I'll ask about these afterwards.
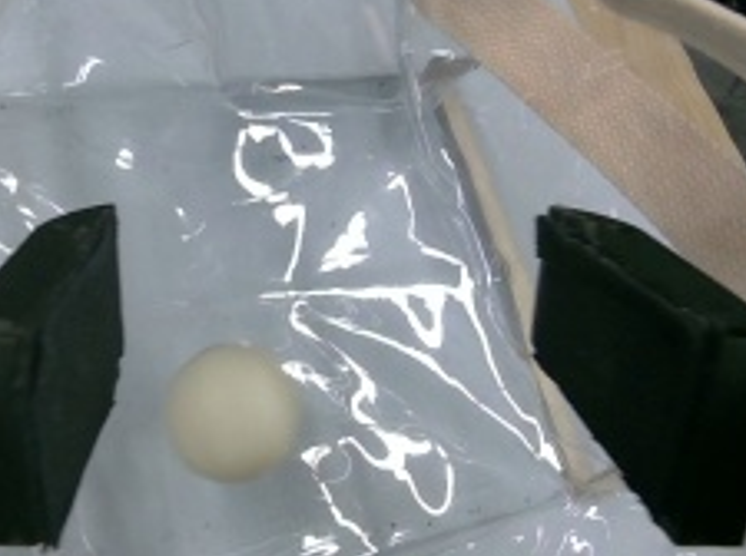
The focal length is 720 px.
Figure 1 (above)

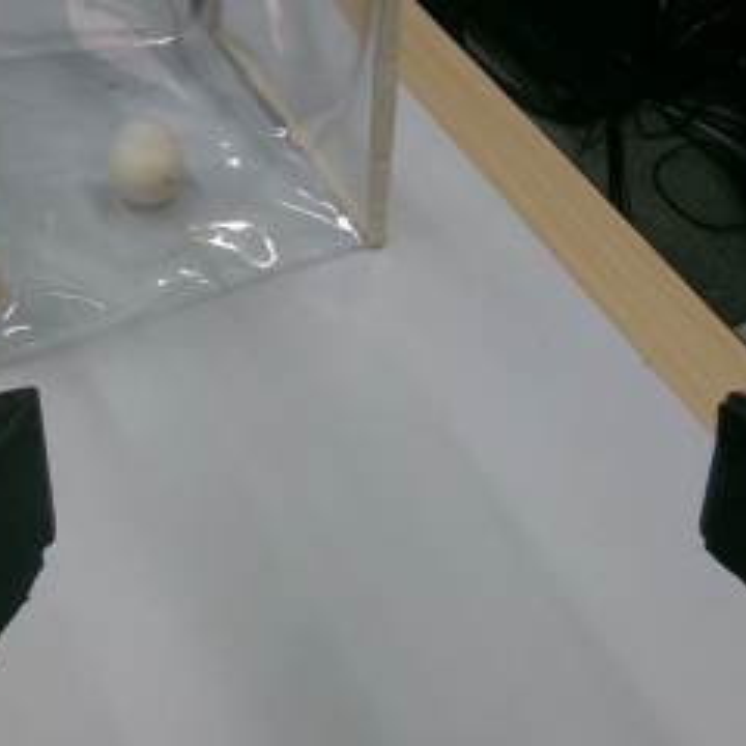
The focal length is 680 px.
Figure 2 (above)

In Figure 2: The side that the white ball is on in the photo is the left.
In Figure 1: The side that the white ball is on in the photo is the left.
